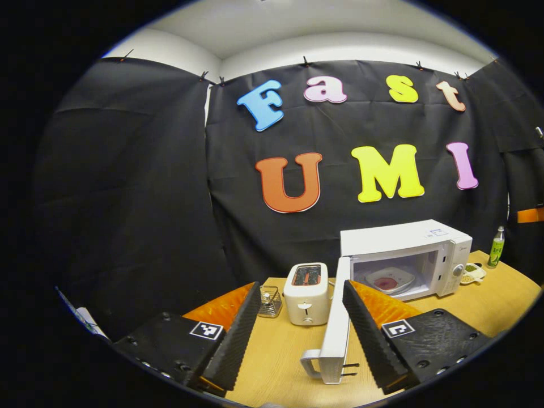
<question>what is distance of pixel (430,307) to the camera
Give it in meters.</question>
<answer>0.284 m.</answer>
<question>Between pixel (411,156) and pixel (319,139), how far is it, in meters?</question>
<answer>0.431 m.</answer>
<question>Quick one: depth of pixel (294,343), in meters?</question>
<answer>0.335 m.</answer>
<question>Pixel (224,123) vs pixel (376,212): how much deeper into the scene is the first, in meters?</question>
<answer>0.158 m.</answer>
